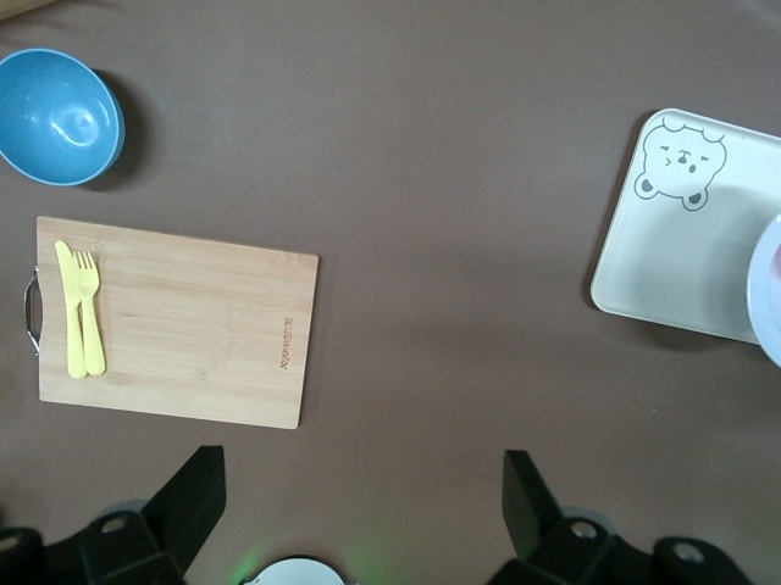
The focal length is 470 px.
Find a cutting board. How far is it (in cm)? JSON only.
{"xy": [204, 319], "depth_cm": 59.2}
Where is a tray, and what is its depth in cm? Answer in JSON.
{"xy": [701, 194], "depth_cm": 61.3}
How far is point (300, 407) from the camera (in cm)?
64.2
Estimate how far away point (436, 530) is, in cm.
70.6
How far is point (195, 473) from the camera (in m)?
0.130
